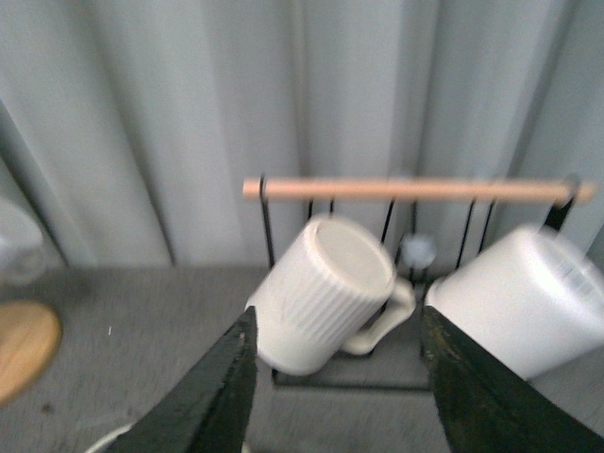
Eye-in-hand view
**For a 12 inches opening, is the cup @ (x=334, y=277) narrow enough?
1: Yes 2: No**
1

